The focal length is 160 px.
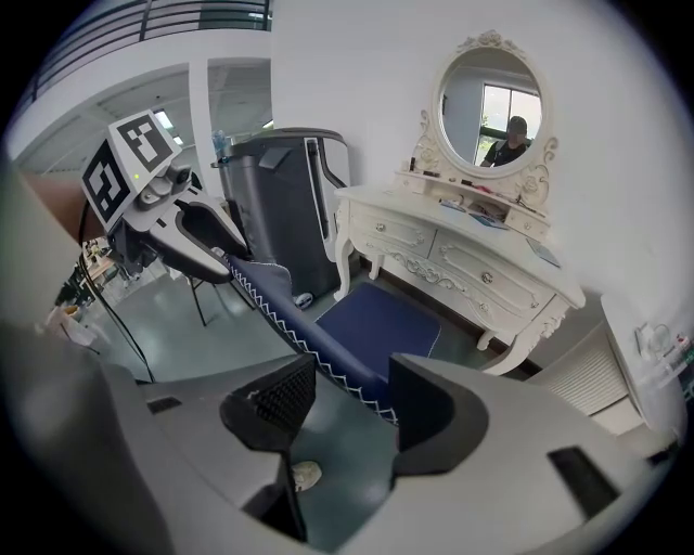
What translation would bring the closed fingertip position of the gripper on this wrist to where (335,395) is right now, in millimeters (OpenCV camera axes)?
(-80, 549, 618)

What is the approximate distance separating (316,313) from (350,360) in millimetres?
1032

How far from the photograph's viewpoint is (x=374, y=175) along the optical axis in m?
0.950

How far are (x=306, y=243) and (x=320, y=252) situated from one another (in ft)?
0.378

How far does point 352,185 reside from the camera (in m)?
1.113

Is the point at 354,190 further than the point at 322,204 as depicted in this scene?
No

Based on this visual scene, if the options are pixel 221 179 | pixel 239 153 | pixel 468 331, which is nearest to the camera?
pixel 239 153

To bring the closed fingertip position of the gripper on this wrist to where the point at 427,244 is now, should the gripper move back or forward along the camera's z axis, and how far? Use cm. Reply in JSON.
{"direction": "forward", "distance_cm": 42.0}

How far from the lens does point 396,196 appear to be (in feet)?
2.048

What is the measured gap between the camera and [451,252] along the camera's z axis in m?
0.470

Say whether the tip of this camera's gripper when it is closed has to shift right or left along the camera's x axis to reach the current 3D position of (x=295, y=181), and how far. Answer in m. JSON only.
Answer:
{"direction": "left", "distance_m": 0.269}

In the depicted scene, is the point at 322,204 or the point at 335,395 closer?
the point at 335,395

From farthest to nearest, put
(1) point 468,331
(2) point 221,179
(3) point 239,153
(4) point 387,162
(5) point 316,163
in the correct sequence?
(2) point 221,179 → (1) point 468,331 → (4) point 387,162 → (5) point 316,163 → (3) point 239,153

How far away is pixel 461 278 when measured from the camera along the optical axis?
0.474 meters

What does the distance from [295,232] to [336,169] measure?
1.408 feet

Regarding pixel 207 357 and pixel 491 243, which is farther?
pixel 207 357

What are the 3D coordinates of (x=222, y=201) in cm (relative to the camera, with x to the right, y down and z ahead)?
(-110.9, -64.5, 111.2)

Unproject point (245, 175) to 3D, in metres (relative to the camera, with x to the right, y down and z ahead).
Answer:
(-0.477, -0.453, 0.586)

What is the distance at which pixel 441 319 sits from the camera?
42.18 inches

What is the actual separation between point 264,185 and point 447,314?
1.339 meters

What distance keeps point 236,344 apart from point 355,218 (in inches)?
40.71

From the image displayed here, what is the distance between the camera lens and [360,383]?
0.087 m

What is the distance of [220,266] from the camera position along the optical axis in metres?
0.145

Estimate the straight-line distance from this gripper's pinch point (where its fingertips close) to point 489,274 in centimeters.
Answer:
49.0

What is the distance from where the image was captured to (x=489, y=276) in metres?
0.388

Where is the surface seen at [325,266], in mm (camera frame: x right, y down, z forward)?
(-179, -69, 1078)

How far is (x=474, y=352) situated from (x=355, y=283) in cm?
100.3
